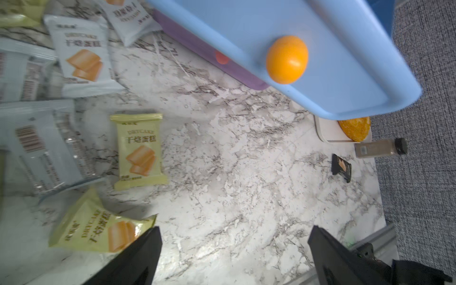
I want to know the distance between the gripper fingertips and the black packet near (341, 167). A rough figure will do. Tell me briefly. About 400 millimetres.
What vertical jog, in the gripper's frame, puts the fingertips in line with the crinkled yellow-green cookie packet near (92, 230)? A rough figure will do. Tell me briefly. The gripper should go 46 millimetres down.
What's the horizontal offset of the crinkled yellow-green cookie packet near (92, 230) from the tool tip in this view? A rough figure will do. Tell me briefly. Probably 132 millimetres to the left.
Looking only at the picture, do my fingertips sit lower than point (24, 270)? No.
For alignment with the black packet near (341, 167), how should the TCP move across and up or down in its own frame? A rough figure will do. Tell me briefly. You'd move 267 millimetres to the right and 136 millimetres down.
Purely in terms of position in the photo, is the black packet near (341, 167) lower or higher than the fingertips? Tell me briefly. The black packet near (341, 167) is higher in the photo.
